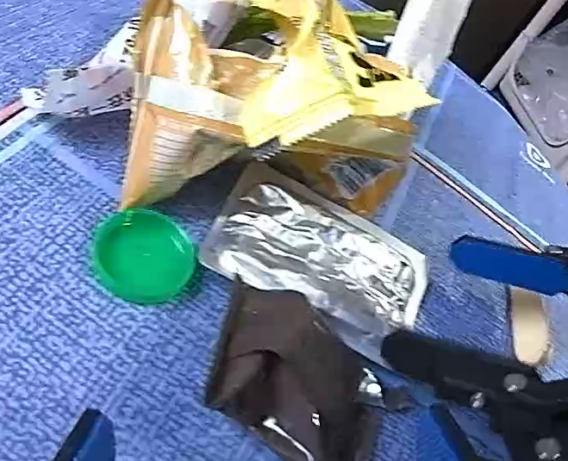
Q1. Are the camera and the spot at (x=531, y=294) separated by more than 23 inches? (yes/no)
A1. no

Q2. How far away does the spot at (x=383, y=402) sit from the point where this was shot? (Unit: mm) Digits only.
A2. 201

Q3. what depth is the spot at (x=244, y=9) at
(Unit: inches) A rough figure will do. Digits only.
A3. 9

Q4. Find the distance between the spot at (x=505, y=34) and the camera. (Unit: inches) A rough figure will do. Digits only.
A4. 49

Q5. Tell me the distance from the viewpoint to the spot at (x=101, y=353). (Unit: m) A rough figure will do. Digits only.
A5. 0.17

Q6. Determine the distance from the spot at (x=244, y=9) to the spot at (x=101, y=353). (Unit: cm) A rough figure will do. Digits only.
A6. 17

